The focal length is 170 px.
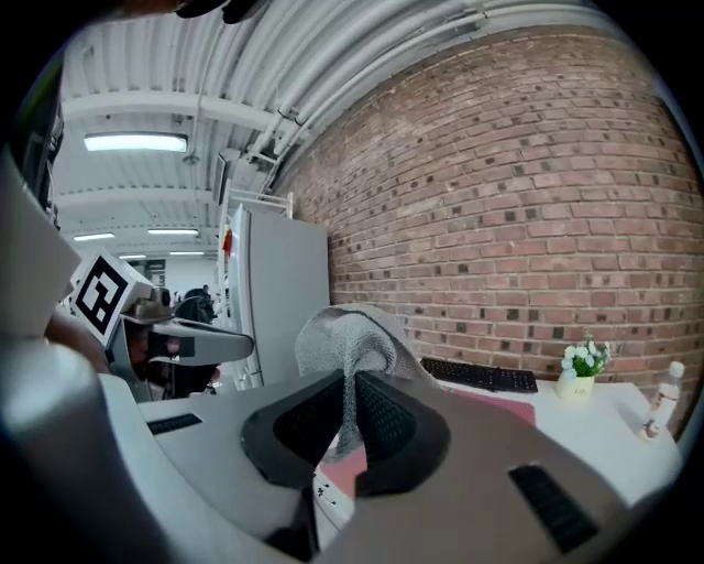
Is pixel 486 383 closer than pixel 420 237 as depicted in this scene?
Yes

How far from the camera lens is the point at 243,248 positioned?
0.684 metres

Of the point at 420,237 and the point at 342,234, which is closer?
the point at 420,237

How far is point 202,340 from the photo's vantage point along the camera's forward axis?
4.73 inches

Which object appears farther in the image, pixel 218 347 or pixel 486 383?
pixel 486 383

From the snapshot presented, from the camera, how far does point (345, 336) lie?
0.362 feet

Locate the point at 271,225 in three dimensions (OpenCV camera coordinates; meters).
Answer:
(-0.423, -0.315, 0.777)

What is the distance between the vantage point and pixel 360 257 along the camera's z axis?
3.122 ft

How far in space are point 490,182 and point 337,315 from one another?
758mm

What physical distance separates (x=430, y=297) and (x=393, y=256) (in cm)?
27.1

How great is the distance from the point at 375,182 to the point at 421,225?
0.390 metres

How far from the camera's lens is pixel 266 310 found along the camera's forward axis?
0.768m

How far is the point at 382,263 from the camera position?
2.778ft

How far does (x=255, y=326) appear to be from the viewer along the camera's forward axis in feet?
2.376

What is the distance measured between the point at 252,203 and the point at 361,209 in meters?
1.031

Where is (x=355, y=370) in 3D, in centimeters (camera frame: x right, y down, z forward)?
(0.2, 5.5, 10.1)

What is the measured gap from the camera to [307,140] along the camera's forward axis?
1.319m

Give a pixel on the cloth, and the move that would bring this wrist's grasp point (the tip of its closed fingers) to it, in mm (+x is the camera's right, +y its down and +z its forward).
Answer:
[345, 339], offset (2, -17, 3)
